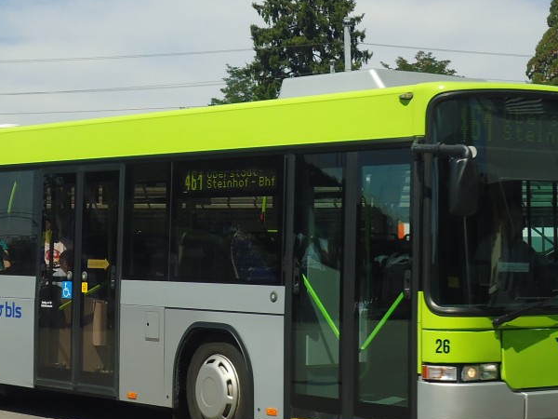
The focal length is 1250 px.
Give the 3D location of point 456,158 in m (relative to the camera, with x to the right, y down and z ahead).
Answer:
(1.28, -0.37, 9.06)

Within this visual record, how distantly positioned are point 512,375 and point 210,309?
296cm

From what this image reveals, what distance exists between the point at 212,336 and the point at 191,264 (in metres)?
0.67

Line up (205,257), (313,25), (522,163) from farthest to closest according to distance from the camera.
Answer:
(313,25) → (205,257) → (522,163)

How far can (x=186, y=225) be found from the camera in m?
11.4

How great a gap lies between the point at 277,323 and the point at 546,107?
2.78 metres

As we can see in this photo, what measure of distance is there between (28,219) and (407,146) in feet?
17.8

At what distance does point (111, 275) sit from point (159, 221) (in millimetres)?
864

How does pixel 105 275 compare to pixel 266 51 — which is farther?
pixel 266 51

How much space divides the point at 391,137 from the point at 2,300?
5.91m

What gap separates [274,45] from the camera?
62913 mm

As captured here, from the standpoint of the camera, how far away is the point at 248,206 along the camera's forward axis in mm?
10761

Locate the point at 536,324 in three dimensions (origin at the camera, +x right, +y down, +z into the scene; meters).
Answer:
(1.90, 0.85, 9.36)

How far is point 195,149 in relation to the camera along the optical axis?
11.4 meters

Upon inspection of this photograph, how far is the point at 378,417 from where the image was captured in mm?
9446

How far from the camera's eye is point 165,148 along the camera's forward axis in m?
11.7

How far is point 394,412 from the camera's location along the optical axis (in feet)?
30.6

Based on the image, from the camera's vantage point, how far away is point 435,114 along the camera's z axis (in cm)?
922

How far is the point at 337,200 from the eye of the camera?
995cm

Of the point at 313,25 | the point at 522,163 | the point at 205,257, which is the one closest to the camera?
the point at 522,163

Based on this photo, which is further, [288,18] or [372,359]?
[288,18]

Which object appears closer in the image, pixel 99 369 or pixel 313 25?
pixel 99 369

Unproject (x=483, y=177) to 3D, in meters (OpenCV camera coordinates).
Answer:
(1.50, -0.24, 9.24)
